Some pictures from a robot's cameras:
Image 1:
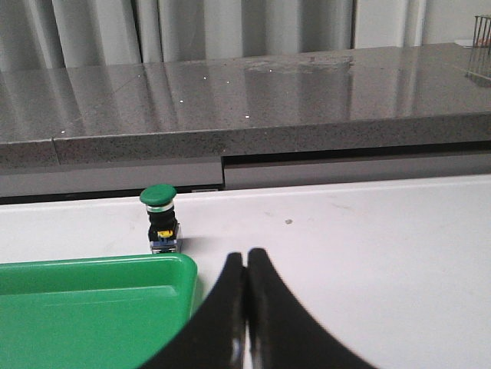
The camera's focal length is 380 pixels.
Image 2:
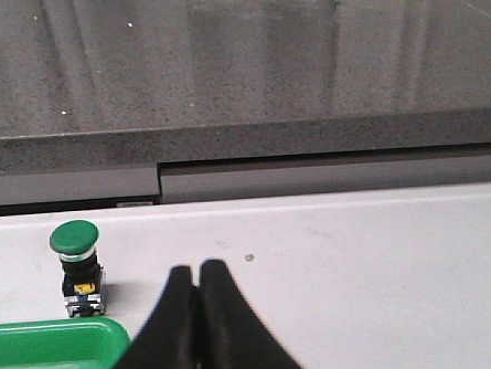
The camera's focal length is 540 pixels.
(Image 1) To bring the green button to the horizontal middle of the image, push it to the right.
